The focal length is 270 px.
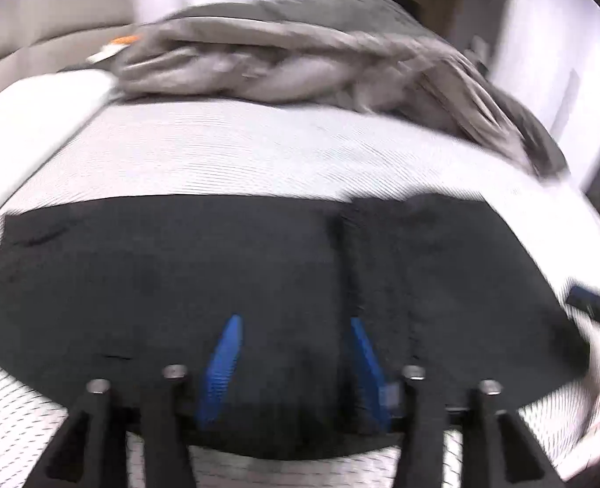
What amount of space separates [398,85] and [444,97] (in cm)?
15.5

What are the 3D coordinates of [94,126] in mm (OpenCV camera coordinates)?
(-479, -283, 455)

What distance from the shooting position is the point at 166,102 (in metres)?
0.535

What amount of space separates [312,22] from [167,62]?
0.344 metres

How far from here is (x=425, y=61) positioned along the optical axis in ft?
1.765

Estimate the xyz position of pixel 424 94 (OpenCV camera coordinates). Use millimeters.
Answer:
(355, -429, 627)

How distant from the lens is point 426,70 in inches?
22.22

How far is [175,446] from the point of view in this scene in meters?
0.047

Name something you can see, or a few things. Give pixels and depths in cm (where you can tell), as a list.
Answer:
- white patterned mattress (258, 153)
- crumpled grey duvet (302, 65): 52.8 cm

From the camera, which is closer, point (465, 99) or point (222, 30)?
point (222, 30)

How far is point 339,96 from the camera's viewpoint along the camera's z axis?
0.584 meters

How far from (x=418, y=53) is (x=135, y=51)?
70.3 centimetres

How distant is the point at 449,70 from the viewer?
0.548m

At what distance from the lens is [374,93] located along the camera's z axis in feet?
1.923

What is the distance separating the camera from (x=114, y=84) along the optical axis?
0.482 m

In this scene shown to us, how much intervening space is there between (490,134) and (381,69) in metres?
0.428

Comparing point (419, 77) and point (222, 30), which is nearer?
point (222, 30)
